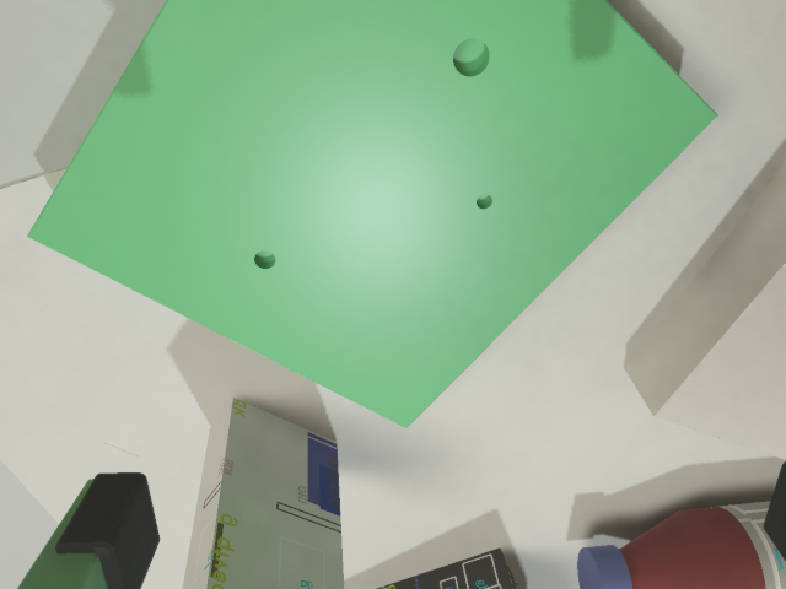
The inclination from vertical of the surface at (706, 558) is 20°.
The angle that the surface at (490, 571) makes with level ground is 90°.
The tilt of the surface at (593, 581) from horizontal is 90°.
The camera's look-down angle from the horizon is 57°.
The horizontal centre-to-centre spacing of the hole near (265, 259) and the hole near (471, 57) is 3 inches.
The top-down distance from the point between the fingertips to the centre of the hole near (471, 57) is 2 inches.
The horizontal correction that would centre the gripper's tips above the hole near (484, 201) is 1 inch.
